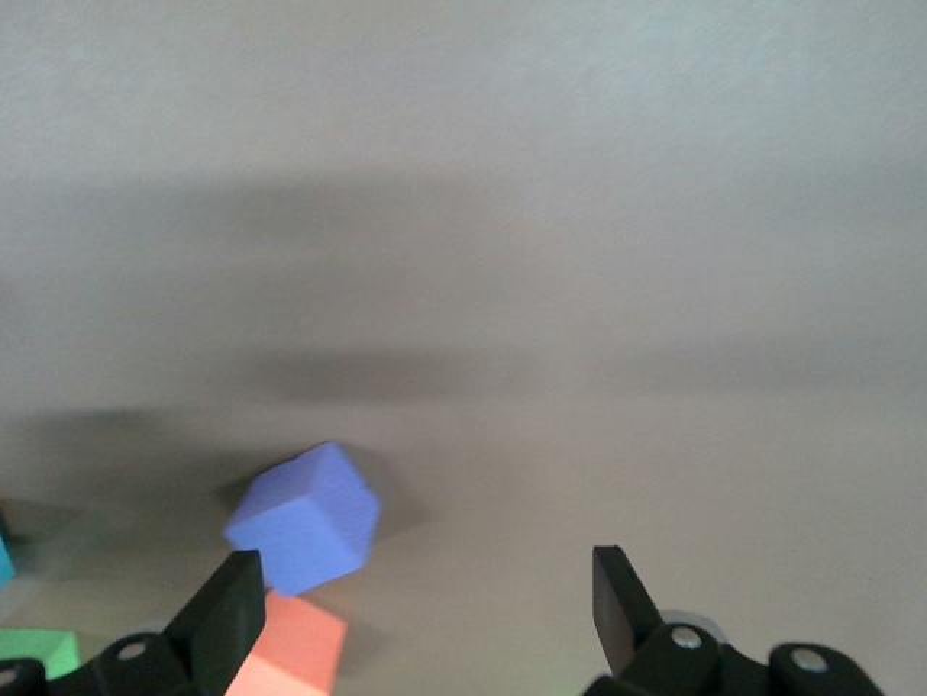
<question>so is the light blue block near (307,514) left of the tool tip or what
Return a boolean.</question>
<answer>True</answer>
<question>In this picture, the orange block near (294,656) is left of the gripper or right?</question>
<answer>Left.</answer>
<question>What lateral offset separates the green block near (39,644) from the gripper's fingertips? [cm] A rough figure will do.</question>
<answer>31 centimeters to the left.</answer>
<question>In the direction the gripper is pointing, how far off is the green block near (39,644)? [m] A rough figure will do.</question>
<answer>0.23 meters.</answer>
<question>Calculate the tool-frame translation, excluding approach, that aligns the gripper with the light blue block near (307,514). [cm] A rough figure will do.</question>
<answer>8 centimeters to the left and 5 centimeters down.</answer>
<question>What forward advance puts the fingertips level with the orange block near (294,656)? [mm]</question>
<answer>193 millimeters.</answer>
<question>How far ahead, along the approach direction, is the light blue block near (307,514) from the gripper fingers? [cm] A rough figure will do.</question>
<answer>14 centimeters.</answer>
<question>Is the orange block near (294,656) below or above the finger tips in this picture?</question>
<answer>Below.</answer>
